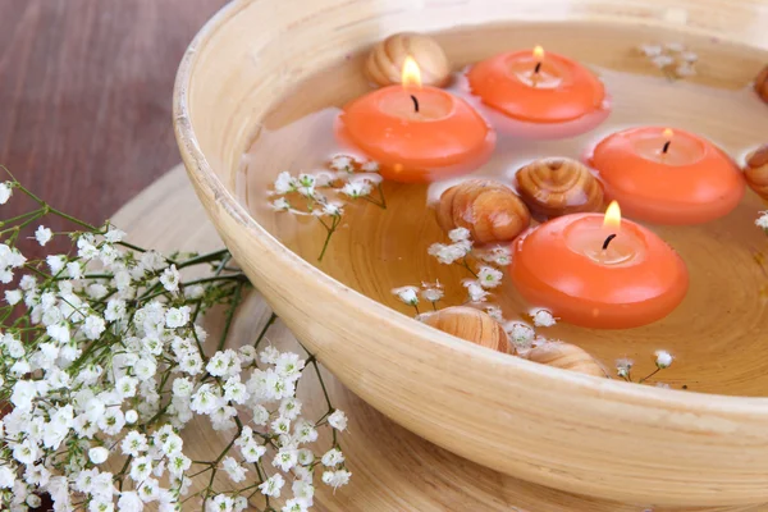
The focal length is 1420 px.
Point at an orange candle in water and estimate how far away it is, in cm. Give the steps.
Location: (598, 270)
Edge pixels: (512, 257), (688, 284)
Size in the image = sqrt((688 - 512)^2 + (284 - 257)^2) = 178 px
Real size ≈ 4.6 cm
Depth = focal length * real size / size in the image = 1420 * 4.6 / 178 = 36.7 cm
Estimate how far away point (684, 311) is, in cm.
37.4
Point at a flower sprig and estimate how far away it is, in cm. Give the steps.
Location: (328, 182)
Edge pixels: (272, 206), (380, 178)
Size in the image = sqrt((380 - 272)^2 + (206 - 178)^2) = 112 px
Real size ≈ 3.1 cm
Depth = focal length * real size / size in the image = 1420 * 3.1 / 112 = 39.3 cm
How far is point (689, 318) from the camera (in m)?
0.372
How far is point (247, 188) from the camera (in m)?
0.399
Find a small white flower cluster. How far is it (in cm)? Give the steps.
Location: (671, 59)
Edge pixels: (639, 48), (695, 69)
Size in the image = sqrt((695 - 639)^2 + (69 - 48)^2) = 60 px
Real size ≈ 2.0 cm
Depth = focal length * real size / size in the image = 1420 * 2.0 / 60 = 47.3 cm
